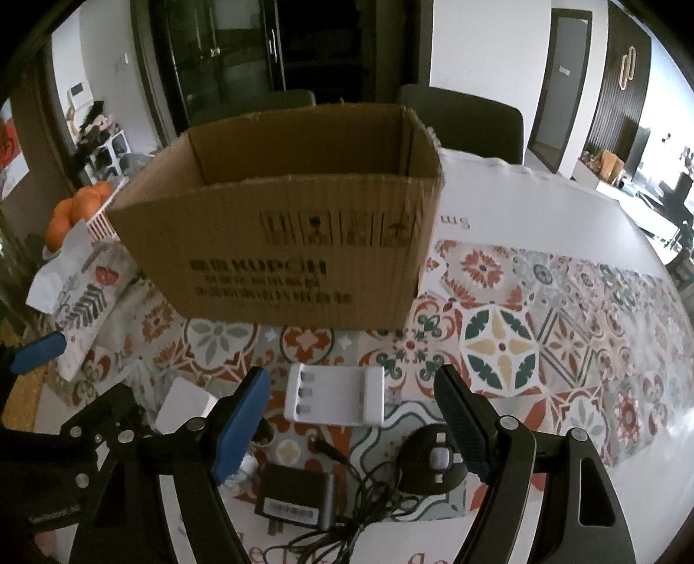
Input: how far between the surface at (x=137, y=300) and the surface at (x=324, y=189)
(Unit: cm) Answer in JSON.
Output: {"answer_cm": 30.7}
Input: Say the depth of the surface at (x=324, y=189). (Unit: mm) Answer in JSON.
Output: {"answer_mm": 116}
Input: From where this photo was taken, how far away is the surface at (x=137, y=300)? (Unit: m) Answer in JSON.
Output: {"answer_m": 0.265}
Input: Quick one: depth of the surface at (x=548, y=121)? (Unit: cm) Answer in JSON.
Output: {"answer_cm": 204.1}
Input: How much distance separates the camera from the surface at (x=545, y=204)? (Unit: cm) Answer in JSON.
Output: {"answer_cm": 36.6}
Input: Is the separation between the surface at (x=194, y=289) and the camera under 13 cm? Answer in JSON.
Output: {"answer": false}
